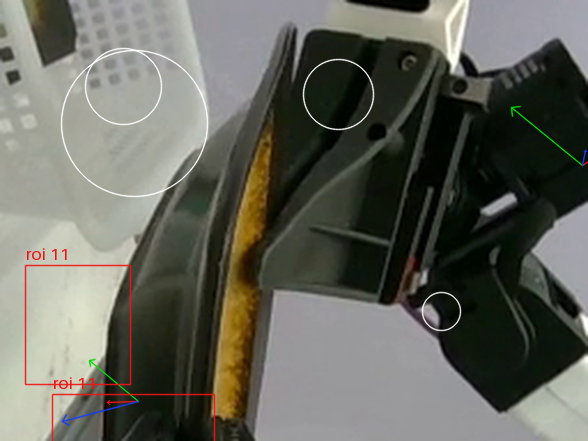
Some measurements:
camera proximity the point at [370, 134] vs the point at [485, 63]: the point at [370, 134]
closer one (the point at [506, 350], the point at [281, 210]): the point at [281, 210]
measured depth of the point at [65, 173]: 40.9 centimetres
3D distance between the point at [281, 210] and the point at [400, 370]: 54.7 centimetres
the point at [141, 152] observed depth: 58.2 centimetres
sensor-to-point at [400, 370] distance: 83.3 centimetres
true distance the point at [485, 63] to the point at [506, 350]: 34.5 centimetres
